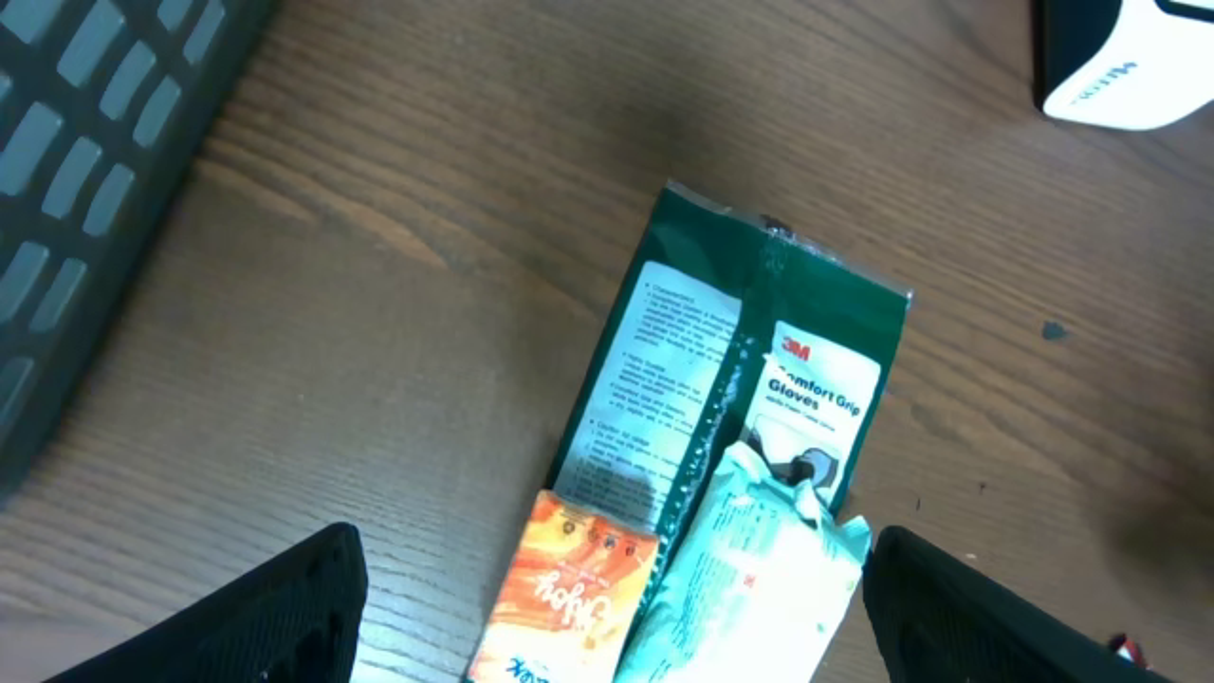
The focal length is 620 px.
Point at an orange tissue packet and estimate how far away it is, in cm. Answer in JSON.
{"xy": [566, 606], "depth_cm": 23.2}
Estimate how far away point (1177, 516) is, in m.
0.331
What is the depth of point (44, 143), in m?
0.171
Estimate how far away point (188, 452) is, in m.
0.252
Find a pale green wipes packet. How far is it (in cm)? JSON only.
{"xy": [740, 625], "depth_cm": 24.5}
